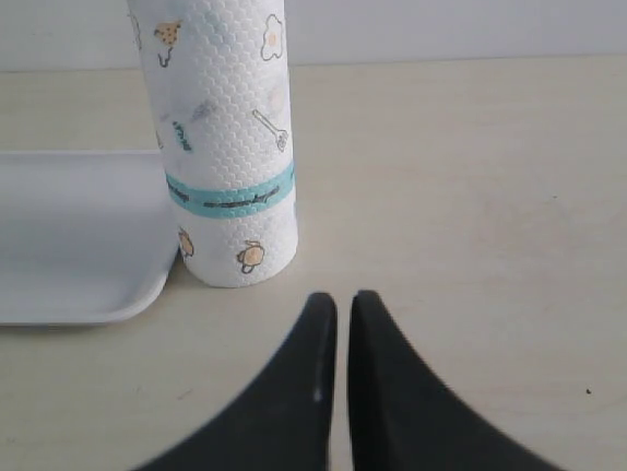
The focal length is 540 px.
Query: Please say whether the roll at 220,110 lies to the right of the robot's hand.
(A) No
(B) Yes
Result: A
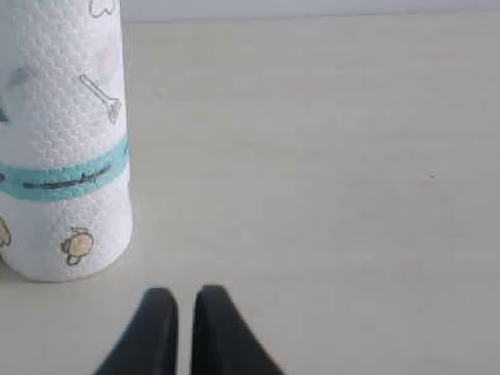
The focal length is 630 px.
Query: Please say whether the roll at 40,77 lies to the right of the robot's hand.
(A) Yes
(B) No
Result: B
